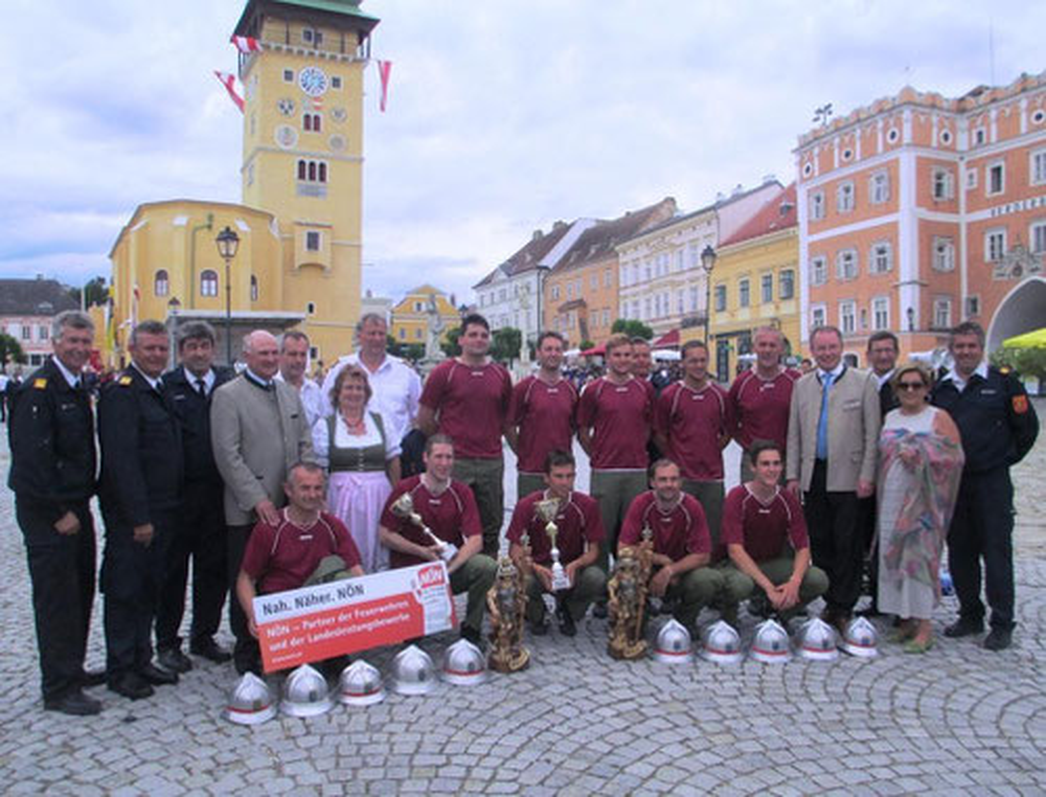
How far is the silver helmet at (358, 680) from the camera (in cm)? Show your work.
Opposite edges: (337, 689), (385, 689)
Real size ≈ 25.4 cm
Apparent size = 385 − 337 = 48 px
Focal length ≈ 860 px
Distance = focal length × real size ÷ apparent size = 860 × 25.4 ÷ 48 = 455.1 cm
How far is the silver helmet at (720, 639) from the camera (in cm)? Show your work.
Opposite edges: (721, 620), (721, 664)
Real size ≈ 27.5 cm
Apparent size = 664 − 620 = 44 px
Distance = focal length × real size ÷ apparent size = 860 × 27.5 ÷ 44 = 537.5 cm
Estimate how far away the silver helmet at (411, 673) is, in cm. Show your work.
Opposite edges: (413, 644), (413, 695)
Real size ≈ 28.7 cm
Apparent size = 695 − 644 = 51 px
Distance = focal length × real size ÷ apparent size = 860 × 28.7 ÷ 51 = 484.0 cm
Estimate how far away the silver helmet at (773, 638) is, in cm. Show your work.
Opposite edges: (770, 618), (770, 663)
Real size ≈ 27.7 cm
Apparent size = 663 − 618 = 45 px
Distance = focal length × real size ÷ apparent size = 860 × 27.7 ÷ 45 = 529.4 cm
